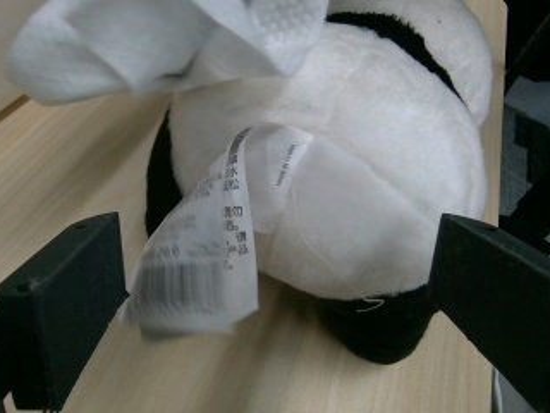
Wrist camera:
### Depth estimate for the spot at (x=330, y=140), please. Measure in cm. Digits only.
12.4

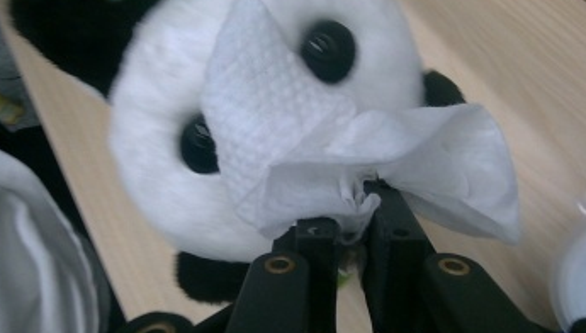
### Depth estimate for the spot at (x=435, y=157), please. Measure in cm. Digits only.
9.3

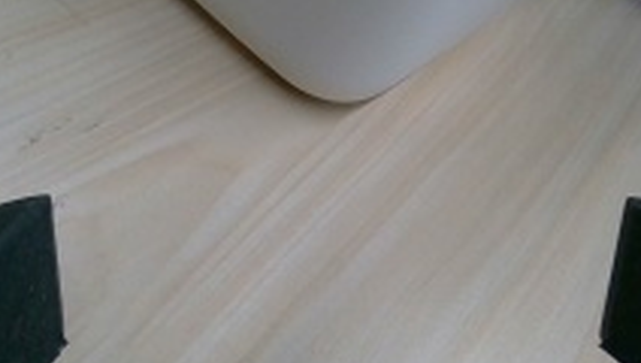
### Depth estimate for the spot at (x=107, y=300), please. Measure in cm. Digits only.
17.9

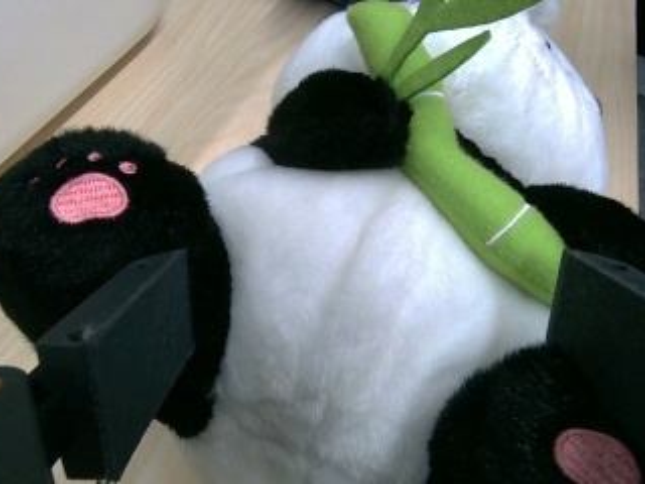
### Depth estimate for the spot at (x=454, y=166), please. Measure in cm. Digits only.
9.6

